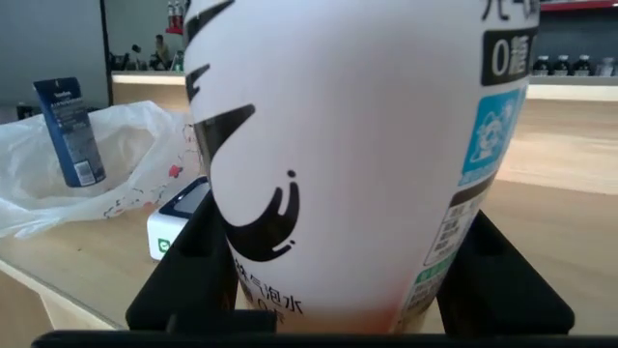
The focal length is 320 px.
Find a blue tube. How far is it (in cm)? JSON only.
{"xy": [59, 92], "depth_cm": 47.2}
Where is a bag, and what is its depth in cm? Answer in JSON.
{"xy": [145, 135], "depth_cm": 64.1}
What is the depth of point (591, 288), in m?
0.316
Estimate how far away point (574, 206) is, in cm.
47.0
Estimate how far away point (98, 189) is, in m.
0.534
